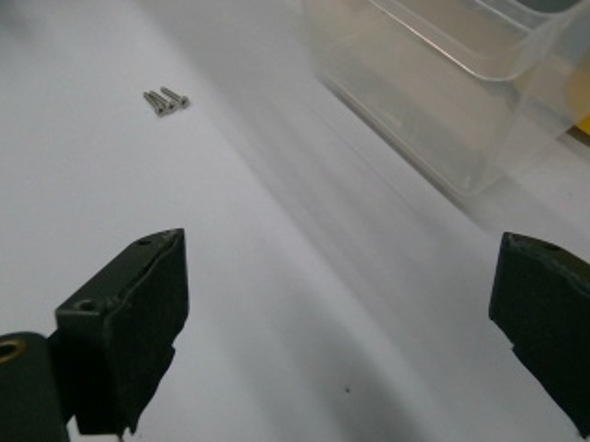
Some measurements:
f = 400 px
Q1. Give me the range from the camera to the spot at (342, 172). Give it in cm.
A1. 20.0 cm

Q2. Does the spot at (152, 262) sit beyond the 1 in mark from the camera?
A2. yep

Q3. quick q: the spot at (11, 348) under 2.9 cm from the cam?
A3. nope

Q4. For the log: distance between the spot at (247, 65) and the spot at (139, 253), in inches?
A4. 7.8 in

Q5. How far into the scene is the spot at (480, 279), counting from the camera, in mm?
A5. 163 mm

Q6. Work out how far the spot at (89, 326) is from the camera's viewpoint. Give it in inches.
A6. 2.5 in

